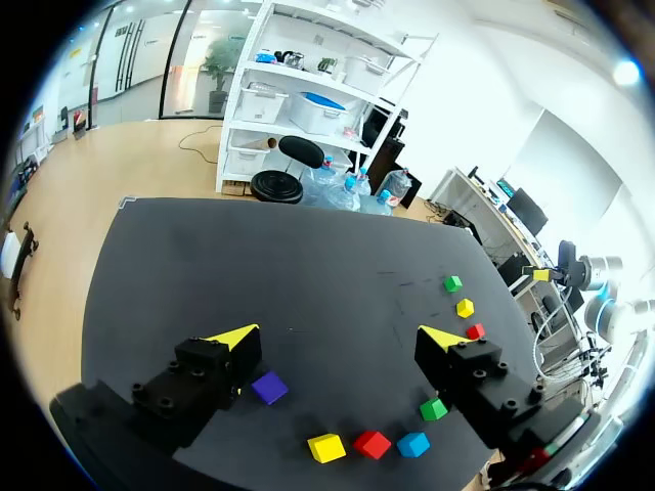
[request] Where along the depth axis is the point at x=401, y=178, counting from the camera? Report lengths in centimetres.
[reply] approx. 199.8 centimetres
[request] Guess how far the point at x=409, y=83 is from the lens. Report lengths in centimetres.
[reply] approx. 113.5 centimetres
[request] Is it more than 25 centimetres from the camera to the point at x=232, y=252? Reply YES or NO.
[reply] YES
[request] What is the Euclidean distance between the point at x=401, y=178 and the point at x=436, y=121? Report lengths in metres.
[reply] approx. 0.901 metres
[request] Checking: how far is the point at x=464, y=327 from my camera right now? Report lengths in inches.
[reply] approx. 16.3 inches
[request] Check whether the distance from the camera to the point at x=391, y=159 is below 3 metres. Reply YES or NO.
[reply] YES
